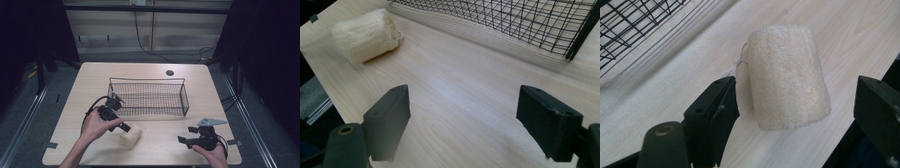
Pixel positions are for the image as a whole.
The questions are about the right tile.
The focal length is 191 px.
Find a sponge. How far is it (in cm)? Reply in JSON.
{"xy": [787, 80], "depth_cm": 13.8}
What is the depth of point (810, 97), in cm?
13.8
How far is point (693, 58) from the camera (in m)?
0.17
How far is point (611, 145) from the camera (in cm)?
14.3
